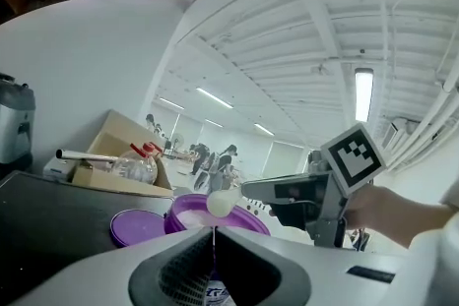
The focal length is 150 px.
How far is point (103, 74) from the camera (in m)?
0.978
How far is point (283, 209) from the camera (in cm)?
20.1
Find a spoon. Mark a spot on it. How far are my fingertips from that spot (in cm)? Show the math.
Where the fingertips would meet: at (222, 223), depth ≈ 11.0 cm
Spoon: at (222, 203), depth ≈ 24.8 cm
Ahead = object depth − fingertip depth = 24.8 − 11.0 = 13.8 cm
Right of the fingertips ≈ 0.9 cm
Down from the fingertips ≈ 2.9 cm
Total distance = √(ahead² + right² + down²) = √(13.8² + 0.9² + 2.9²) = 14.1 cm
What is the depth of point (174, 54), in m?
2.595
